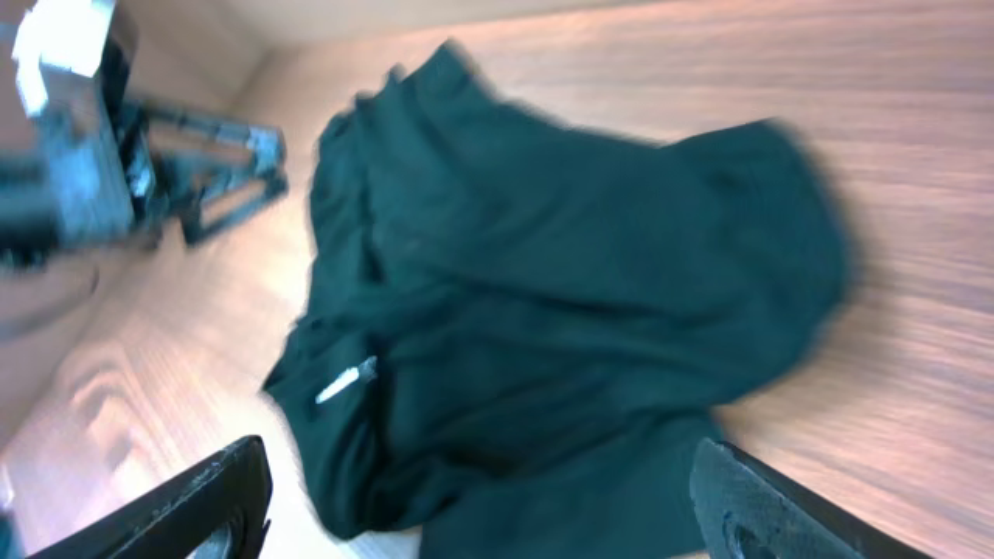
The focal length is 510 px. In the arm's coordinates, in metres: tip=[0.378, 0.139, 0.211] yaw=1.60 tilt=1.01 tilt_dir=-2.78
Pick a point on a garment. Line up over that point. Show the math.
Garment: pixel (561, 295)
Spot straight below the gripper: (687, 522)
Gap right in the picture ≈ -0.055 m
Gap up in the picture ≈ 0.137 m
Picture right, in the arm's axes = (cos(yaw), sin(yaw)) = (cos(1.60), sin(1.60)) = (-0.029, 1.000)
Picture up, in the arm's axes = (-sin(yaw), cos(yaw)) = (-1.000, -0.029)
Move = gap right × picture right + gap up × picture up = -0.055 × (-0.029, 1.000) + 0.137 × (-1.000, -0.029) = (-0.135, -0.059) m
Goal = tip + move = (0.378, 0.139) + (-0.135, -0.059) = (0.243, 0.080) m
Distance to move = √((-0.135)² + (-0.059)²) = 0.147 m
Lined up before the move (within 0.02 m)? 0.147 ≥ 0.02, so no
